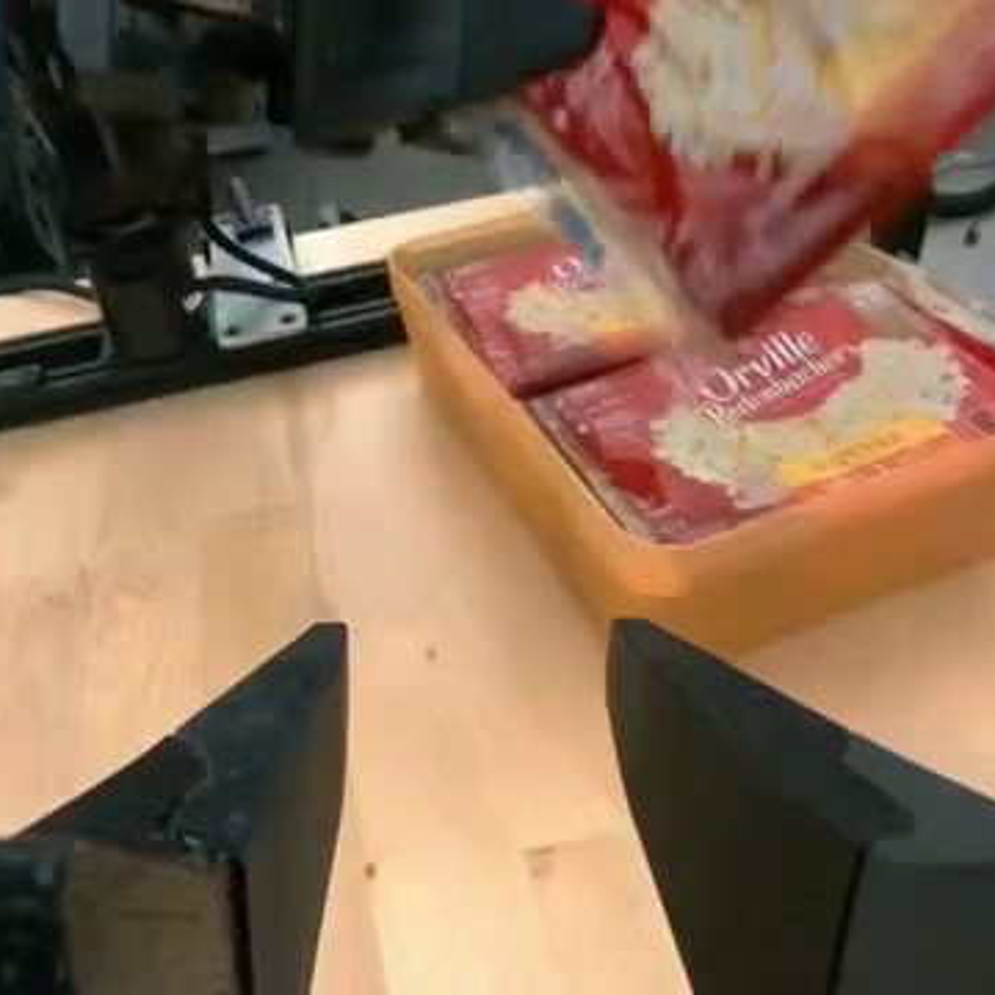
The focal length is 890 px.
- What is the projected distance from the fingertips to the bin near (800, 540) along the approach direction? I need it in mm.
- The bin near (800, 540): 153 mm.
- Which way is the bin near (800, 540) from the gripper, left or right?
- Confirmed: right.
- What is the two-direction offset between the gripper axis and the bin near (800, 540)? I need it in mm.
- Shift 114 mm right and 50 mm down.
